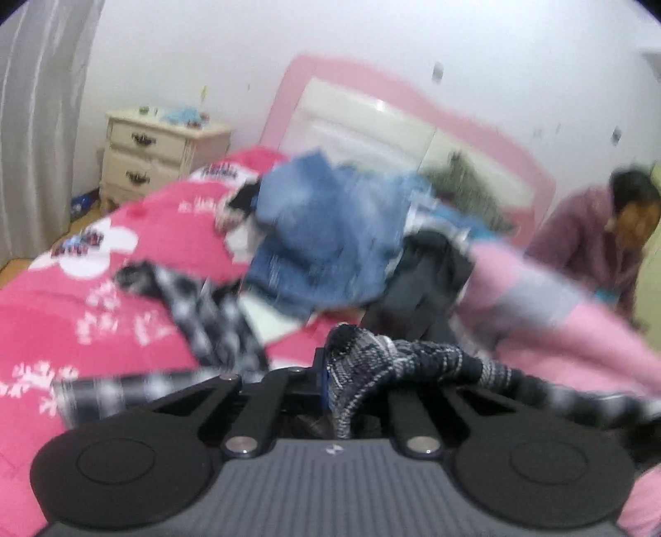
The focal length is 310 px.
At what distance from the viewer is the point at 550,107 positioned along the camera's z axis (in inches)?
42.23

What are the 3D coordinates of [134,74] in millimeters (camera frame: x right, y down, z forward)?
(-1047, -1099, 1076)

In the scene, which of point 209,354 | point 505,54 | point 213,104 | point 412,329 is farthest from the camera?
point 213,104

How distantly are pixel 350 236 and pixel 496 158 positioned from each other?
1.119 metres

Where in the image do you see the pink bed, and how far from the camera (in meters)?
(83, 314), 0.319 meters

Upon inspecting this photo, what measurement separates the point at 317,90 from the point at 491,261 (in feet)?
3.514

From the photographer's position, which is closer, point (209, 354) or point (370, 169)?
point (209, 354)

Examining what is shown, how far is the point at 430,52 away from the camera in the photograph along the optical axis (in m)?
1.060

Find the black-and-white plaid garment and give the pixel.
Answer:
[397,364]

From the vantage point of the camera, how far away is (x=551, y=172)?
1.224 metres

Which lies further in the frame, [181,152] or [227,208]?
[181,152]

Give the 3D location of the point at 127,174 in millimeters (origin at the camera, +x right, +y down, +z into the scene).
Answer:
(-985, -518, 1162)

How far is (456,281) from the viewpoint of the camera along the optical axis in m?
0.574

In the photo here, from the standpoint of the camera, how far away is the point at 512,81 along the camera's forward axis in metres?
1.058

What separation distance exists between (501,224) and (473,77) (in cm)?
71.2

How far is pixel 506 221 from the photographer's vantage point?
1.164m

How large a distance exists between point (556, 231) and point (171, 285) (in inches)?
34.81

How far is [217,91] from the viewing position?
4.111 ft

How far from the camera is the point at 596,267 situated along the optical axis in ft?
2.014
